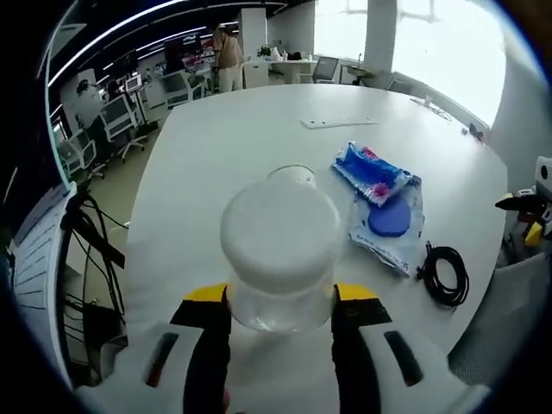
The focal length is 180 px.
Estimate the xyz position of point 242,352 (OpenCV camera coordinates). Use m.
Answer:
(-0.041, 0.156, 0.143)

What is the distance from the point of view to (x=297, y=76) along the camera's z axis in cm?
275.5

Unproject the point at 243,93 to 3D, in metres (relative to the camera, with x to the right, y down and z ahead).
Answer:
(-0.183, -0.538, 0.746)

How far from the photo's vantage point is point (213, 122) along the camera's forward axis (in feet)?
1.683

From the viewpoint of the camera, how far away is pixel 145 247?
222 mm

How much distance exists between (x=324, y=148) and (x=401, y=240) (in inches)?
10.02

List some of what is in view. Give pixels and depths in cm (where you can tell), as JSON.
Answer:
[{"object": "paper cup", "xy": [291, 173]}, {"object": "counter", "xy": [241, 129], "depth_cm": 45.8}, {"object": "clear plastic jar", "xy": [280, 259]}, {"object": "blue disc", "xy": [390, 222], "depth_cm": 23.8}, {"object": "blue snack bag", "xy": [369, 171], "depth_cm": 28.4}, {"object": "coiled black cable", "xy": [445, 274]}]

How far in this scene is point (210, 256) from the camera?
0.220m

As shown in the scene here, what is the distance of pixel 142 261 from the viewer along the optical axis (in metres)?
0.206

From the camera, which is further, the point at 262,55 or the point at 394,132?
the point at 262,55

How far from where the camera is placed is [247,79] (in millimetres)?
2436

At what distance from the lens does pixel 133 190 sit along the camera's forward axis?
144.6 cm

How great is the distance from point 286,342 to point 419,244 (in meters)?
0.238

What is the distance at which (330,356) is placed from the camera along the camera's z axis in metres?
0.138

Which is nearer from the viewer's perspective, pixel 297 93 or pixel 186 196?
pixel 186 196

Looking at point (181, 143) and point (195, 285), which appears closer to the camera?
point (195, 285)

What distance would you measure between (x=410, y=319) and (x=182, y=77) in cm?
283.5

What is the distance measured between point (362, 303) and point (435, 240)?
0.265 metres
